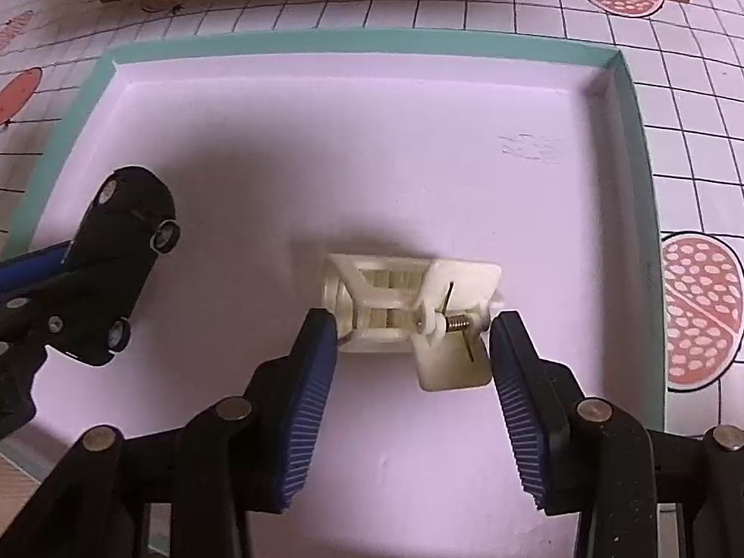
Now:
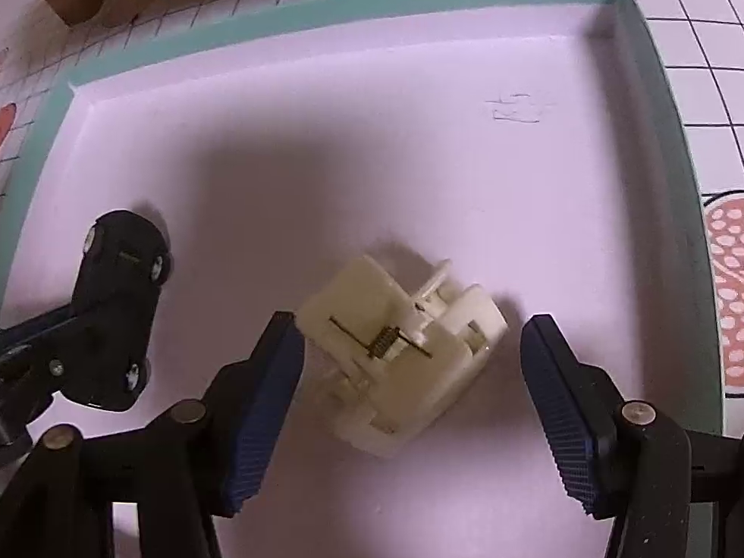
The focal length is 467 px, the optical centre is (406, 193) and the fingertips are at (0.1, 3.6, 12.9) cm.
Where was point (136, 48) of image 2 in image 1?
[178, 38]
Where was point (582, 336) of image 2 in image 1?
[549, 334]
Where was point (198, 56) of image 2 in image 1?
[239, 58]
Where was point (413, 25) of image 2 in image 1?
[439, 63]
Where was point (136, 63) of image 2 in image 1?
[179, 54]
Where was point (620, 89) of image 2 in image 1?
[606, 140]
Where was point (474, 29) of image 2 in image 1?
[492, 74]
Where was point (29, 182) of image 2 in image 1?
[65, 146]
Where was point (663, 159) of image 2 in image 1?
[635, 201]
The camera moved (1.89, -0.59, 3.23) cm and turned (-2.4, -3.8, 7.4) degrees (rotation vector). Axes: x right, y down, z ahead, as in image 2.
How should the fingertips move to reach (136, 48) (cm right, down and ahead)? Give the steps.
Same point in image 1: (178, 38)
Lens distortion: too large to triangulate
Estimated depth: about 19.9 cm
Right of the camera: about -13.6 cm
Down from the camera: about -7.4 cm
Offset = (right, down, depth) - fingertips = (-13.6, -7.4, 19.9) - (0.1, 3.6, 12.9) = (-13.7, -11.0, 7.0) cm
Is that point where the fingertips would close? no
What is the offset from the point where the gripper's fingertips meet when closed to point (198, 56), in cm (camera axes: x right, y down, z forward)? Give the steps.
Same point in image 1: (239, 58)
Lens distortion: too large to triangulate
Estimated depth: about 20.1 cm
Right of the camera: about -10.0 cm
Down from the camera: about -6.6 cm
Offset = (right, down, depth) - fingertips = (-10.0, -6.6, 20.1) - (0.1, 3.6, 12.9) = (-10.1, -10.2, 7.2) cm
Is that point where the fingertips would close? no
